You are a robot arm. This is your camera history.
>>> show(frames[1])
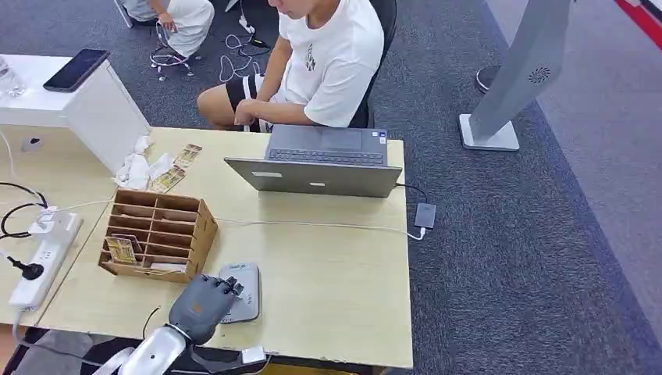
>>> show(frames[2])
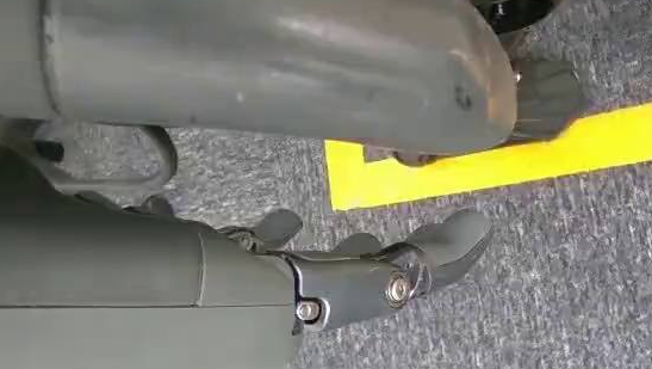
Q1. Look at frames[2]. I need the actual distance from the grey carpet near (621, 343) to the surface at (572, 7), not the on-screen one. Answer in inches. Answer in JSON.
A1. {"result_in": 15}

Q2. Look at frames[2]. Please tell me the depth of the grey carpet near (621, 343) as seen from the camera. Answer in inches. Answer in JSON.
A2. {"result_in": 22}

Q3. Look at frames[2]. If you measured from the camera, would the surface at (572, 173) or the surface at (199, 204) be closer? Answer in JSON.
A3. {"result": "surface at (572, 173)"}

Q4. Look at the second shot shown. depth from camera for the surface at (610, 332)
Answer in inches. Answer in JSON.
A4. {"result_in": 22}

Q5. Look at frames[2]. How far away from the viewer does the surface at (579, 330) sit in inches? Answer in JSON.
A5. {"result_in": 23}

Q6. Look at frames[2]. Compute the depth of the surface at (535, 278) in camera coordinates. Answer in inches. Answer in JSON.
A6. {"result_in": 24}

